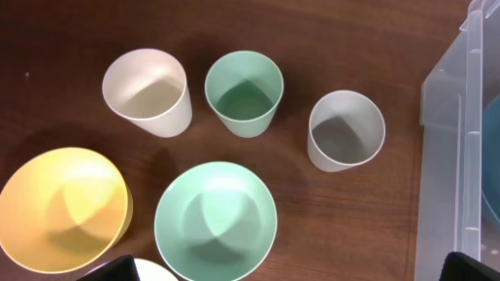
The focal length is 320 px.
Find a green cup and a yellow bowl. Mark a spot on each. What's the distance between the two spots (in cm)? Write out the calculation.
Green cup: at (216, 222), depth ≈ 35.6 cm
Yellow bowl: at (65, 203), depth ≈ 34.5 cm
Gap in the image plane ≈ 16.7 cm
Depth gap = 35.6 − 34.5 = 1.1 cm
Total distance = √(gap in the image plane² + depth gap²) = √(16.7² + 1.1²) = 16.7 cm
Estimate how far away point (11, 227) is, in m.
0.304
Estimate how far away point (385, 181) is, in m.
0.389
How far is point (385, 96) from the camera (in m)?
0.419
